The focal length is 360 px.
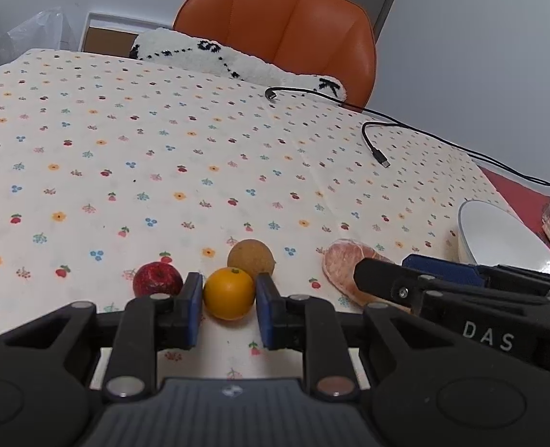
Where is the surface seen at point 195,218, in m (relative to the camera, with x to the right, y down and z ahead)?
(-0.049, -0.003, 0.218)

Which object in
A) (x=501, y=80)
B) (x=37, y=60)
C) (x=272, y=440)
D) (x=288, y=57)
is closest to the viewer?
(x=272, y=440)

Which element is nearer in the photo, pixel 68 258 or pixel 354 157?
pixel 68 258

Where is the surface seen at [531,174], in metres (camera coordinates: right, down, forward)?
(0.766, -0.125, 0.857)

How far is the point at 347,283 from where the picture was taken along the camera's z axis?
21.3 cm

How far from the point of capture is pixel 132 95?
1.021 ft

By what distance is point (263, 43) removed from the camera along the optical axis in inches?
30.54

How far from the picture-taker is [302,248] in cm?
23.5

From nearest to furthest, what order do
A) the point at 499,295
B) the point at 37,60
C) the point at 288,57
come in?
the point at 499,295
the point at 37,60
the point at 288,57

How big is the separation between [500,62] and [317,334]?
127.6cm

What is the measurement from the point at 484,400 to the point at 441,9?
1591 millimetres

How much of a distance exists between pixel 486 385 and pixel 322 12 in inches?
34.09

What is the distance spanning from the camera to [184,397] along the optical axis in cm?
5.8

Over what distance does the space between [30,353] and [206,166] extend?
0.707 feet

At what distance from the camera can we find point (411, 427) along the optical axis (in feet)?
0.17

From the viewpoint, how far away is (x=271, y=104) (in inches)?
16.09

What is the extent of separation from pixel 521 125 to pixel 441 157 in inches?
26.66

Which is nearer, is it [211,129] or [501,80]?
[211,129]

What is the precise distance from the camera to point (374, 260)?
18.0 centimetres

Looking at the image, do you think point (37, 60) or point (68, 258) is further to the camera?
point (37, 60)

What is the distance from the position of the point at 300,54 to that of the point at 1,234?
0.78 meters

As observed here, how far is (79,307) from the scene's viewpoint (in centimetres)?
9.1

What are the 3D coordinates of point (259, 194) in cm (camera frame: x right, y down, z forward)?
(-1.1, -2.1, 26.2)
